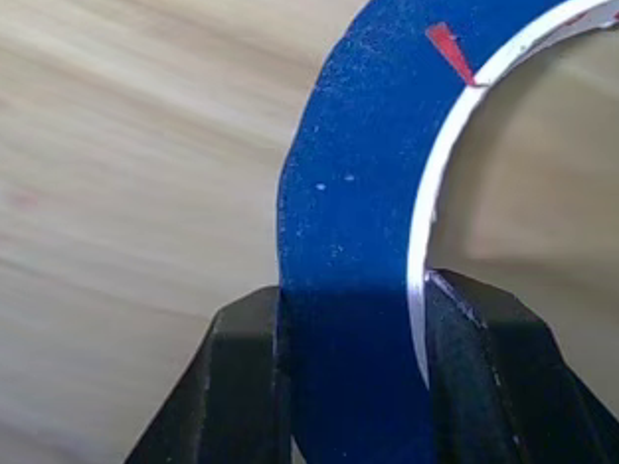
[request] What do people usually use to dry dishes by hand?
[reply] A dish towel
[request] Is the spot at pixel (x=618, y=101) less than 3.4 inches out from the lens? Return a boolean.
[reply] False
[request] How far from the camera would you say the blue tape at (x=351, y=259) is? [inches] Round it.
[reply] 4 inches.
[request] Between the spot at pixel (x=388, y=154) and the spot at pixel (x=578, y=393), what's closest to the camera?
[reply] The spot at pixel (x=578, y=393).
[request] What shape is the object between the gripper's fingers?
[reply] It is a flat, round ring with an open middle.
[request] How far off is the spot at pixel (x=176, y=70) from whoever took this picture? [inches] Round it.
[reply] 5 inches.
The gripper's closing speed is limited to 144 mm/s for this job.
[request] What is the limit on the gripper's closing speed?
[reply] The closing speed is limited to 144 mm/s.
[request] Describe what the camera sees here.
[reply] Two dark gripper fingers sit on either side of a blue ring that looks like a roll of tape, with a white inner edge and a small red mark on it. Behind it is a pale, blurry surface with a wood-like grain.
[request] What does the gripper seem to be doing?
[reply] Grasping a ring-shaped object
